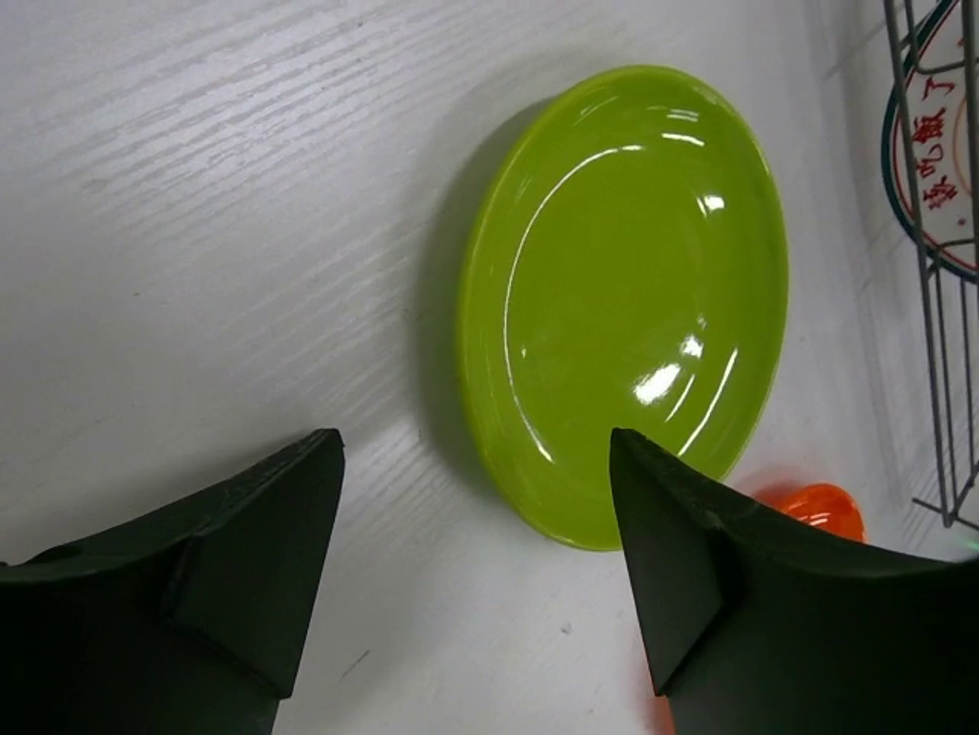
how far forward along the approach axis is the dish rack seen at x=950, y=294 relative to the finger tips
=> 18.9 cm
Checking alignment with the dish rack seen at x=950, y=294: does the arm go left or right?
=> right
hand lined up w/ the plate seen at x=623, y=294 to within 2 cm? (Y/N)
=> N
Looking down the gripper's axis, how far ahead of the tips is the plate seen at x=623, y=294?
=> 6.2 cm
